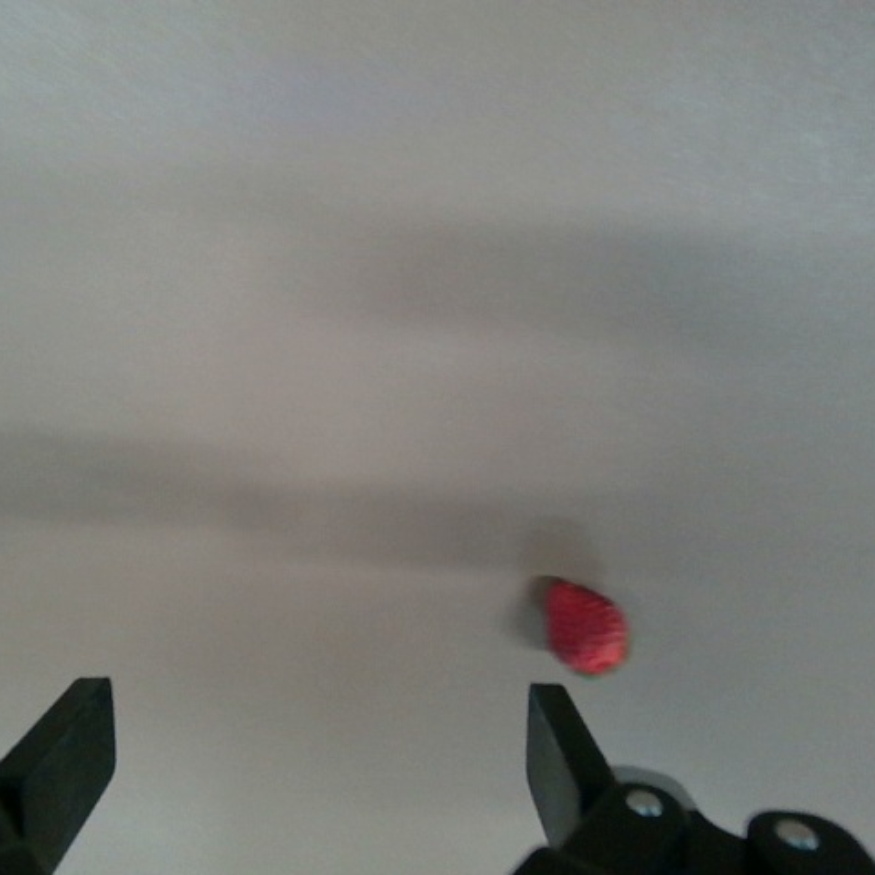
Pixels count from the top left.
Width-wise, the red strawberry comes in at 3 cm.
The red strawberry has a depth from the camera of 27 cm.
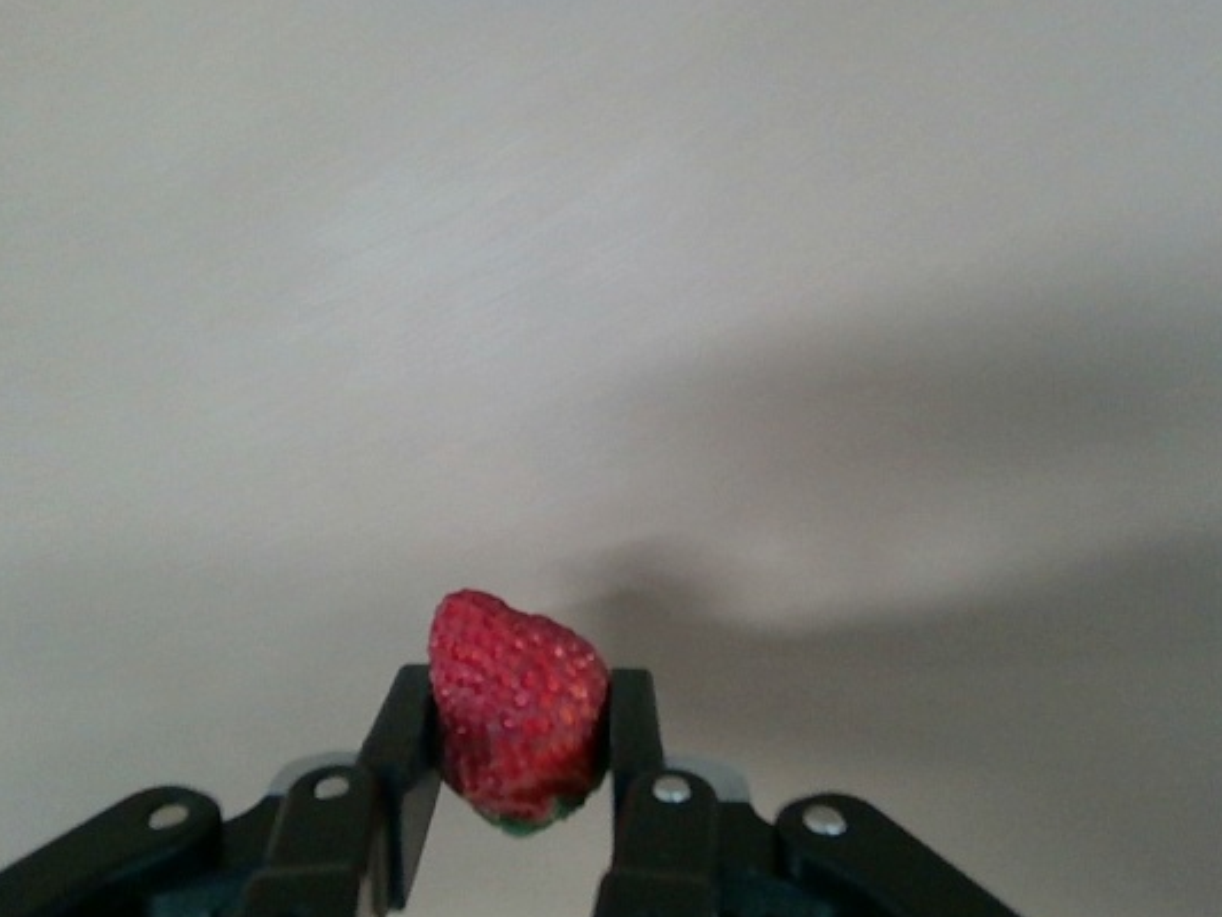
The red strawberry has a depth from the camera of 14 cm.
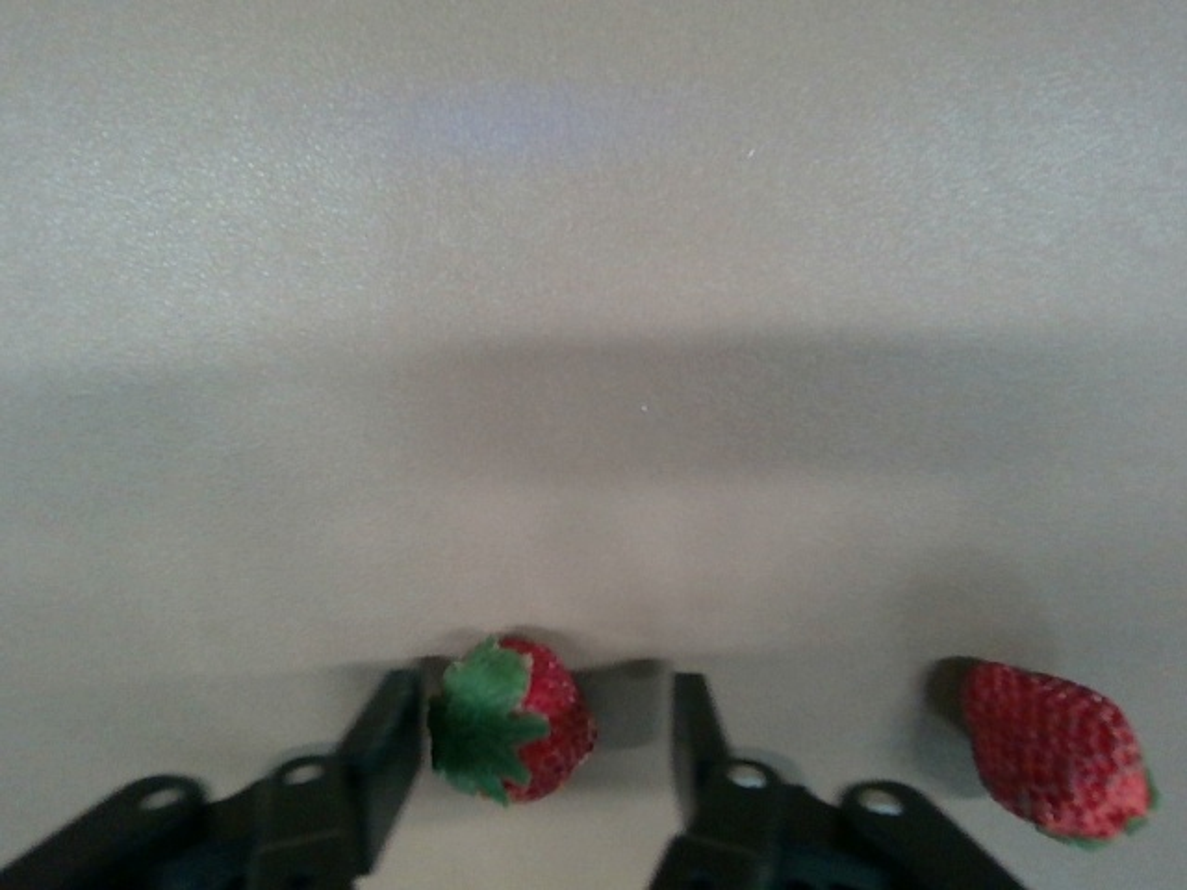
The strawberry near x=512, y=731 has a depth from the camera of 13 cm.
